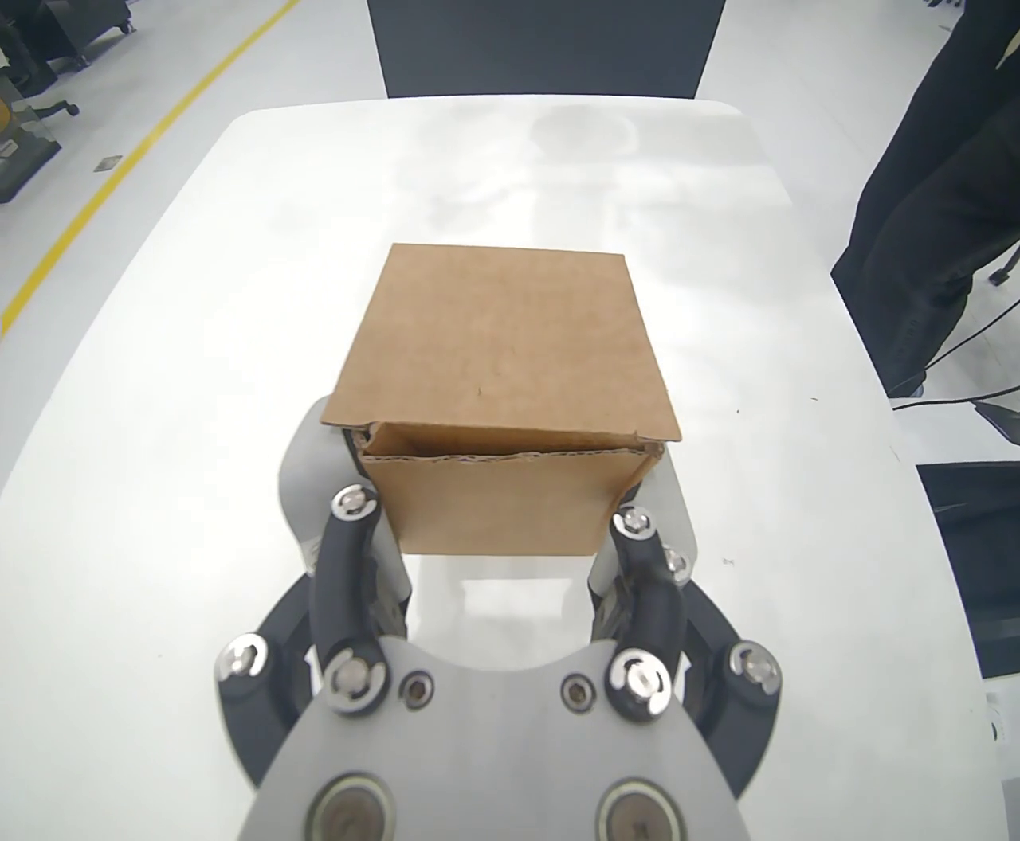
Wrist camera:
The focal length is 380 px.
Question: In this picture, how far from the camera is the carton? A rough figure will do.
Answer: Looks like 10 cm.

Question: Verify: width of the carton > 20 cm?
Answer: No.

